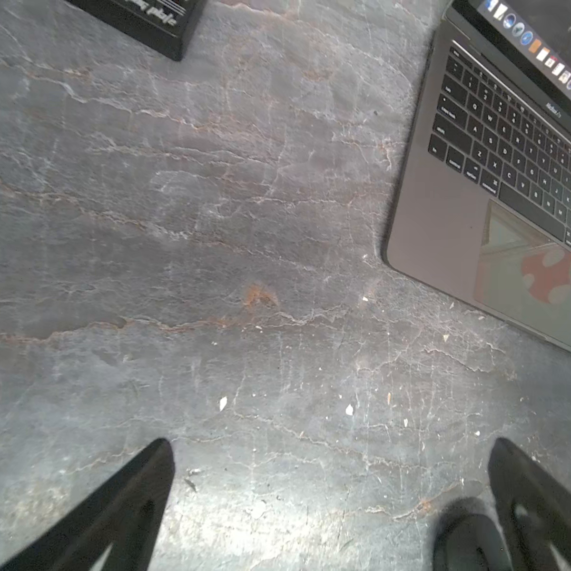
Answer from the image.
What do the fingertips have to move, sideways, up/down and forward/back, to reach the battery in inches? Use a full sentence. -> I can touch the battery with my fingertips by moving 3.4 inches to the left, 4.9 inches up and 5.5 inches forward.
